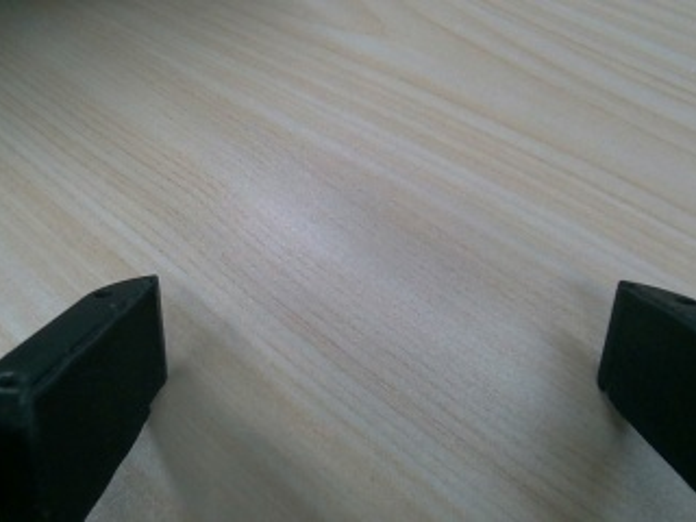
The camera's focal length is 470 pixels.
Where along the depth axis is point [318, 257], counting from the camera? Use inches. 4.5 in
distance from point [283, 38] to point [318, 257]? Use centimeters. 7.8 cm
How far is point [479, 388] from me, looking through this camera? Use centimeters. 10.1 cm
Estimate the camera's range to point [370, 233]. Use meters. 0.117 m
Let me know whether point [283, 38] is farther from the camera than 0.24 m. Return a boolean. False
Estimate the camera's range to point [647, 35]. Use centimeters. 15.2 cm
